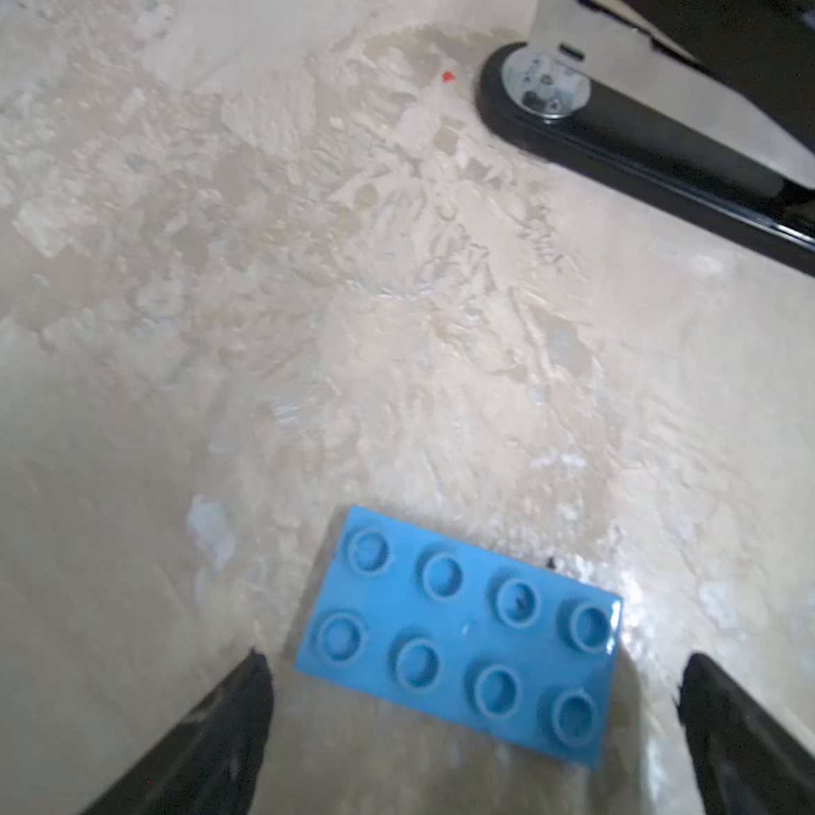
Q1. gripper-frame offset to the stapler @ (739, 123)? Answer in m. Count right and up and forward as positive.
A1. [0.075, 0.095, 0.087]

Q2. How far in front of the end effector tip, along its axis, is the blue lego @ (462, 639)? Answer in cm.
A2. 0.6

